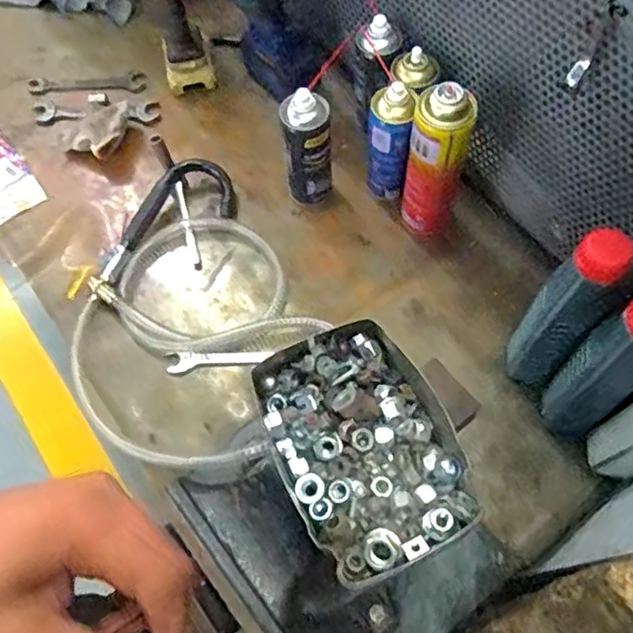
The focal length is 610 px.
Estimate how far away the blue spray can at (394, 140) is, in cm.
81.2
